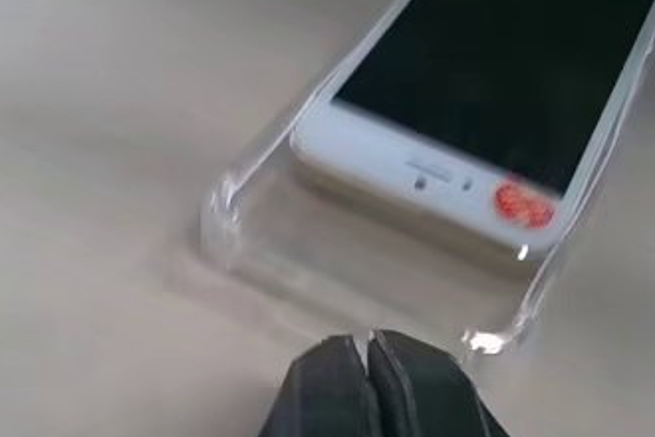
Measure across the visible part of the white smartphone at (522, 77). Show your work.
Physical span ≈ 5.6 cm
Edge pixels: (384, 16), (619, 121)
Span in pixels = sqrt((619 - 384)^2 + (121 - 16)^2) = 257 px
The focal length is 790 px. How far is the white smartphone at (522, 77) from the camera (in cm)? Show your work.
Distance = focal length * physical span / span in pixels = 790 * 5.6 / 257 = 17.2 cm
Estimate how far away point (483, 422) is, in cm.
7.1
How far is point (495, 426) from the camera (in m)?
0.071
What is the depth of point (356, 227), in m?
0.143
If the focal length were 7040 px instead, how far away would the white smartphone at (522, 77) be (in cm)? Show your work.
Distance = focal length * physical span / span in pixels = 7040 * 5.6 / 257 = 153.4 cm
